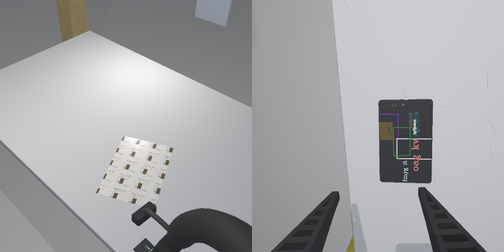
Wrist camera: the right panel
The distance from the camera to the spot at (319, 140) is 115 centimeters.
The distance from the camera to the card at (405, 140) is 17 centimeters.
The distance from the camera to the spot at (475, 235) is 16 centimeters.
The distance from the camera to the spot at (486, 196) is 16 centimeters.
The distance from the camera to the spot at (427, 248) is 17 centimeters.
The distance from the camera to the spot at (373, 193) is 18 centimeters.
